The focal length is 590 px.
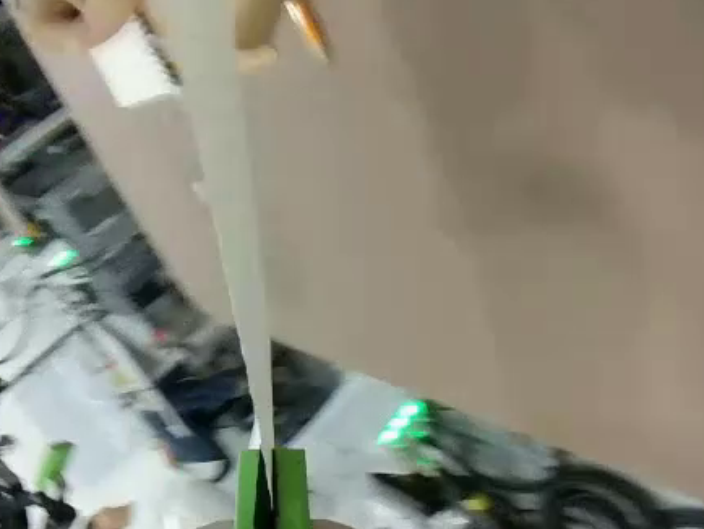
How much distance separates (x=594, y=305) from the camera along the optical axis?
0.318 metres

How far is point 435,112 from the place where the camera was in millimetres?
311

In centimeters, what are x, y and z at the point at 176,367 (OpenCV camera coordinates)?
(-95.9, 55.8, 308.6)

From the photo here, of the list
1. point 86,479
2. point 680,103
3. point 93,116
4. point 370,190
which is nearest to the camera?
point 680,103

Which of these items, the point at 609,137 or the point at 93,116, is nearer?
the point at 609,137

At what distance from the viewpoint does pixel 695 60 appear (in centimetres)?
19.3

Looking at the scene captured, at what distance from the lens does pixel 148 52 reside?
46.4 centimetres

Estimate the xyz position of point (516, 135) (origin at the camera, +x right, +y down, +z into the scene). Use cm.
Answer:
(8.3, -6.5, 28.4)

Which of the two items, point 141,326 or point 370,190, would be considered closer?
point 370,190

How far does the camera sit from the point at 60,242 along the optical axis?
2.275 metres

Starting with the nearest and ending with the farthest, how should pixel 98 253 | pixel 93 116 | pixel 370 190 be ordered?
pixel 370 190 → pixel 93 116 → pixel 98 253

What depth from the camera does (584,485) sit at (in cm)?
67.2

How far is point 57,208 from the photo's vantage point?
216.8cm

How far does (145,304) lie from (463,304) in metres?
2.378

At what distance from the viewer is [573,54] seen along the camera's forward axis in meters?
0.232

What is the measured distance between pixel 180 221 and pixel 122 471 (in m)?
2.505

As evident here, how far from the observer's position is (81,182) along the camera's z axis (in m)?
2.279

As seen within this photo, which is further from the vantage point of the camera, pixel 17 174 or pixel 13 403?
pixel 13 403

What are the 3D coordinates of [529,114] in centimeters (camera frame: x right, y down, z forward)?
(8.6, -7.3, 27.0)

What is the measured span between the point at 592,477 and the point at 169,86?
25.27 inches

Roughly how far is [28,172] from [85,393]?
1102mm

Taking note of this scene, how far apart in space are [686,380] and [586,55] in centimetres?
18.8

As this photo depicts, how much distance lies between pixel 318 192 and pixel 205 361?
3069 millimetres
